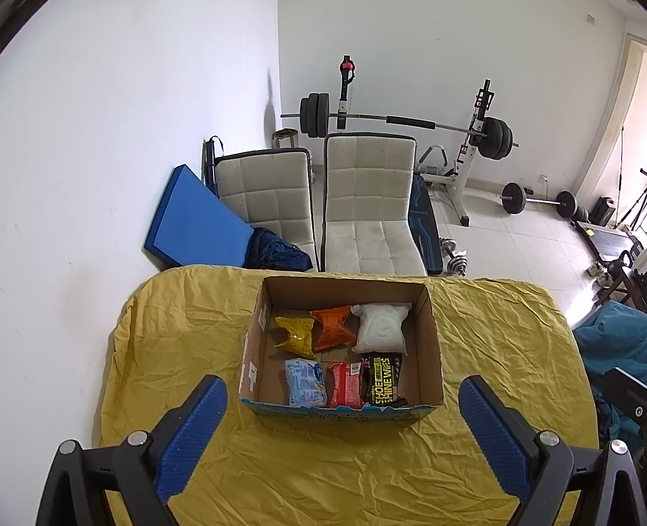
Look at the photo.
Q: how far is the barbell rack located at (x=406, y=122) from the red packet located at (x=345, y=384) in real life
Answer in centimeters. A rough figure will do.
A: Roughly 177 cm.
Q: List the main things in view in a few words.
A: Box of packets, covered surface, chairs, barbells, blue pad
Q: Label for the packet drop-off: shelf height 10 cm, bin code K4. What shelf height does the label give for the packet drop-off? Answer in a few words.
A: 10 cm
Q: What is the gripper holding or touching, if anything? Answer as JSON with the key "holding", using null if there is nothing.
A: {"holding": null}
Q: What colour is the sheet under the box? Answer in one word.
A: Yellow
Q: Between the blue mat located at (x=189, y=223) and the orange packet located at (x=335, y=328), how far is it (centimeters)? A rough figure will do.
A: Straight line: 55 cm.
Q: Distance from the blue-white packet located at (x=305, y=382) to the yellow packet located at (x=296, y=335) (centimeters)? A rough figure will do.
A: approx 10 cm
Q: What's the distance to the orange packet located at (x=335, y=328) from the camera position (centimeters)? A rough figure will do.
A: Close to 55 cm.
